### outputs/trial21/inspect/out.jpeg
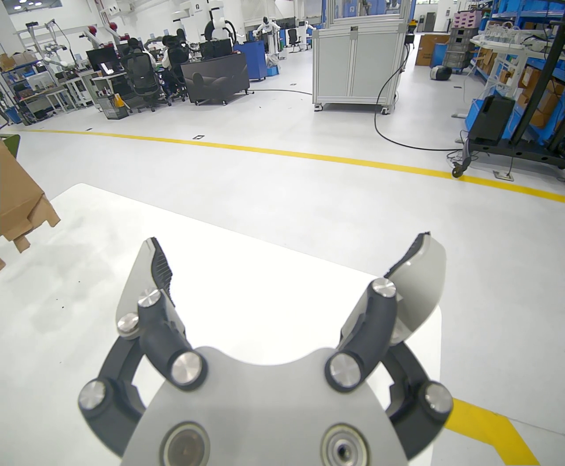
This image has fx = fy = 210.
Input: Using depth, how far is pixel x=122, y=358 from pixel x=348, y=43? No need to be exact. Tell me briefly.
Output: Approximately 3.0 m.
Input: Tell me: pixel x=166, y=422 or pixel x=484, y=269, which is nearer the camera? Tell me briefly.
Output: Going with pixel x=166, y=422.
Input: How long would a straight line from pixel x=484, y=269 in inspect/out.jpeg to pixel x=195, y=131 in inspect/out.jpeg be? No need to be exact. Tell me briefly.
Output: Close to 2.9 m.
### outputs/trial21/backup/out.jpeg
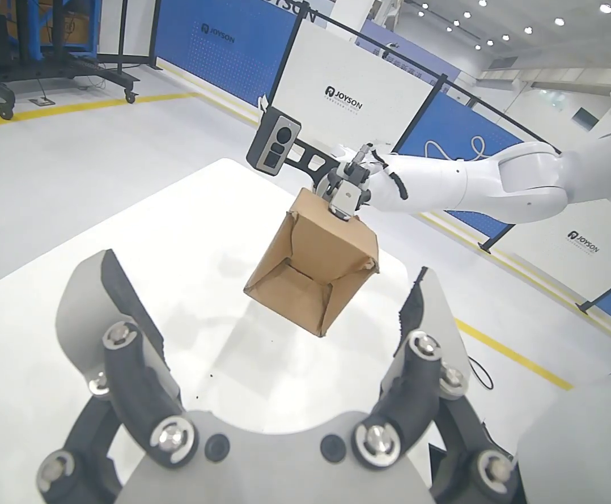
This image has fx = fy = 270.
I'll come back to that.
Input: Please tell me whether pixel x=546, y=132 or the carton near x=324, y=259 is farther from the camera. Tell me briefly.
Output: Looks like pixel x=546, y=132.
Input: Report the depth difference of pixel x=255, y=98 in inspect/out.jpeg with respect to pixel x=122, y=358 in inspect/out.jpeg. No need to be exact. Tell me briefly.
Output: That's about 3.3 m.
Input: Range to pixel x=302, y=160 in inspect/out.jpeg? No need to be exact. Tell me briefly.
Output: I'd say 1.8 m.
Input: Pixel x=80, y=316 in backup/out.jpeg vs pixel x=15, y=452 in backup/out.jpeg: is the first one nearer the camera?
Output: yes
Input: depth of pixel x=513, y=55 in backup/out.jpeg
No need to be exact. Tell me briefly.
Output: 5.1 m, roughly.
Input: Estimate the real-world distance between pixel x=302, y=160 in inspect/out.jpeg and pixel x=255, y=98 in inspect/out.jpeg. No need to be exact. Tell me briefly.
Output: I'd say 2.2 m.
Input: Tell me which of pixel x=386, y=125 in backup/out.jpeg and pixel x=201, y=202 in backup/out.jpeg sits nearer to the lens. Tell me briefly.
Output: Pixel x=201, y=202 in backup/out.jpeg, it seems.
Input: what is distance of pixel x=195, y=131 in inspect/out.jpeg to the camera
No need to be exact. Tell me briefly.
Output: Somewhere near 2.5 m.
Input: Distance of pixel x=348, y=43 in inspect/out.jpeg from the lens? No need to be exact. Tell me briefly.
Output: It's about 2.1 m away.
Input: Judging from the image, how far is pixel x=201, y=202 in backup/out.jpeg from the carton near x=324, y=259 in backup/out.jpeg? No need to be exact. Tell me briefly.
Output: I get 0.4 m.
